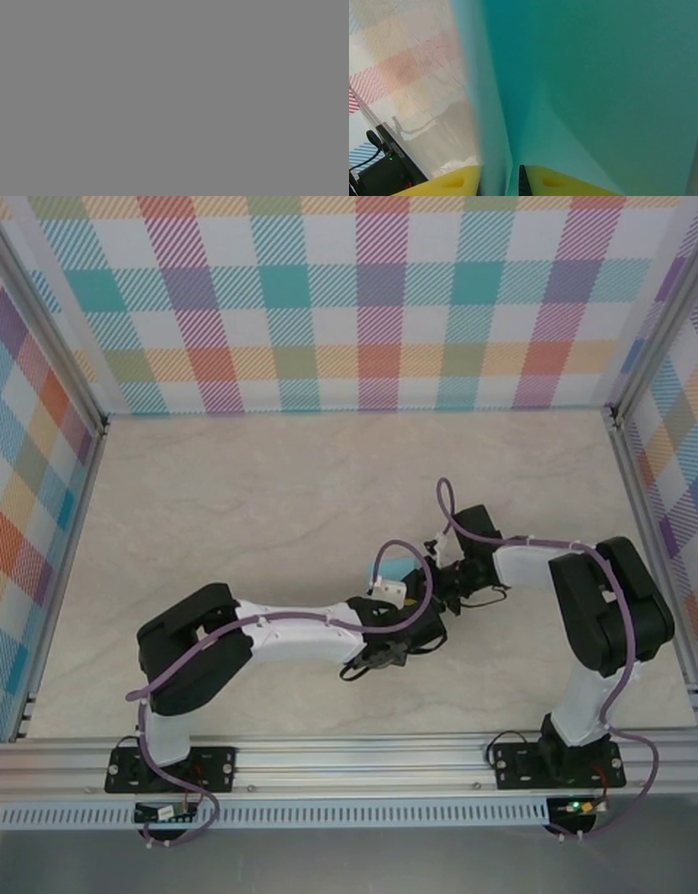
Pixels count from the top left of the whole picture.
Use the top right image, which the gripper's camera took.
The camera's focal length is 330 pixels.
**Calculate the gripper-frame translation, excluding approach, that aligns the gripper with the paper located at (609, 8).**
right 2.3 cm, up 5.1 cm

